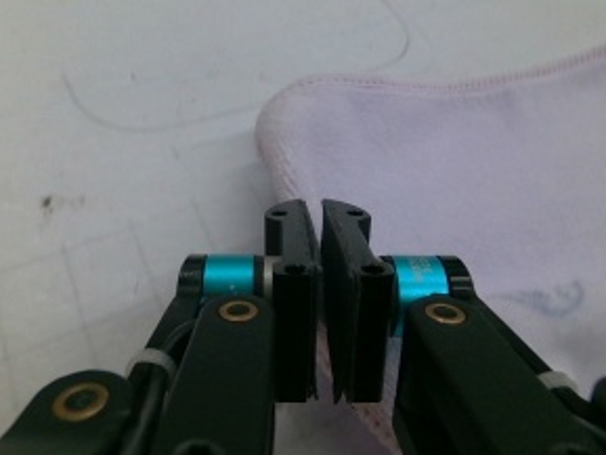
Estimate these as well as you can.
Input: How far do you reckon pixel 535,89 is from the cloth at 504,156?
Output: Roughly 0.042 meters in a straight line.
Input: I need the actual distance from pixel 105,349 to pixel 474,349, not the on-screen one.
Output: I get 0.089 meters.
Input: Quick one: depth of pixel 474,349?
Output: 0.065 meters or so.
Input: Please tell me whether pixel 105,349 or the cloth at 504,156 is farther from the camera.
Output: The cloth at 504,156 is farther.
